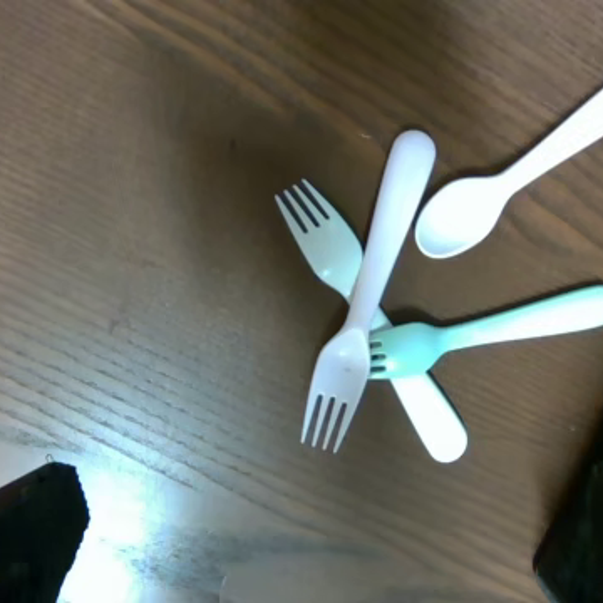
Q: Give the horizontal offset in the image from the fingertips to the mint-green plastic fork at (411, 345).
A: right 4.0 centimeters
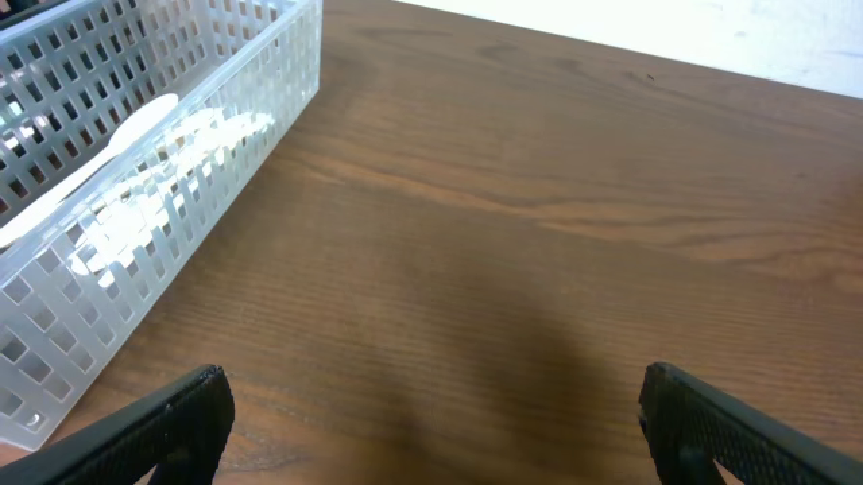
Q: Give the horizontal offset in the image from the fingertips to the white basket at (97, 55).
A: left 22.6 centimeters
